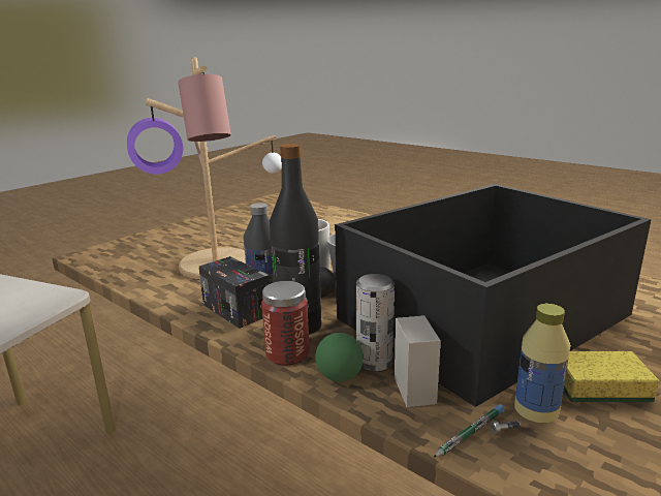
Is the ball at (339,357) or is the box at (233,290) the farther one from the camera?
the box
In three-dimensional space, how far apart are the spot at pixel (22,474) and the ball at (339,357) (mm)?
1236 mm
Length of the straight line joining the mug at (203,107) and the box at (233,290) (mm)?
317 mm
Let me know whether the mug at (203,107) is farther from the camera than 2000 mm. (Y/N)
N
Which lies at a shorter distance from the camera: the spot at pixel (325,346) or the spot at pixel (401,243)?
the spot at pixel (325,346)
